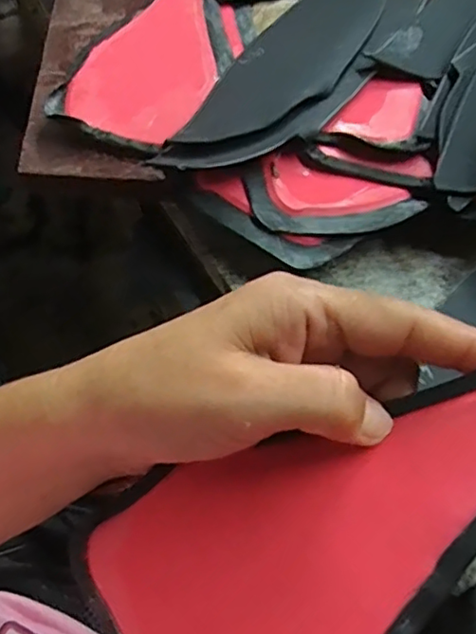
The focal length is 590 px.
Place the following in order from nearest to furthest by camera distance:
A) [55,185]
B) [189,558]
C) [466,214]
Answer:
1. [189,558]
2. [466,214]
3. [55,185]

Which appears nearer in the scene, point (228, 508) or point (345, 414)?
point (345, 414)

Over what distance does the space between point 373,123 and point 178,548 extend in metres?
0.27

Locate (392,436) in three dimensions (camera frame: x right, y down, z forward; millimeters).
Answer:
(50, 39, 191)

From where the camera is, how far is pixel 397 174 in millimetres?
352

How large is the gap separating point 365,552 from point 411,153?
249 millimetres

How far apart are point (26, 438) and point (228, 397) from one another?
80 millimetres

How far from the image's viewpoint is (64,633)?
0.30 meters

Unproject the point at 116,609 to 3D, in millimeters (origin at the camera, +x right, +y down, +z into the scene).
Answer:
(-43, 103, 197)

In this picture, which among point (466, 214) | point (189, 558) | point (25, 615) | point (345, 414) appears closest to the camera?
point (345, 414)

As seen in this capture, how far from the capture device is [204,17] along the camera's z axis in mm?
410

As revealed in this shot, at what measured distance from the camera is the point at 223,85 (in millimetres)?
371

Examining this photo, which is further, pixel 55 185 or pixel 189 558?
pixel 55 185

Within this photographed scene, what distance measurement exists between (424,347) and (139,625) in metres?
0.13

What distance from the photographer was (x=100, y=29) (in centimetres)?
40.9

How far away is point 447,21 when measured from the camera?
1.272ft

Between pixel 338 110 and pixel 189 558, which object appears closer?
pixel 189 558

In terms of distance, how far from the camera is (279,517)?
0.626 feet

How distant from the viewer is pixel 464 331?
0.19 metres

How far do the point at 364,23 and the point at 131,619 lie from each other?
1.216ft

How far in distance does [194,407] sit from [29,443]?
0.229 feet

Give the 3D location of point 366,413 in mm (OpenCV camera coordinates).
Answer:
(40, 31, 186)

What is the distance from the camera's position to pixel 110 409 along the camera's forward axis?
18.3 cm
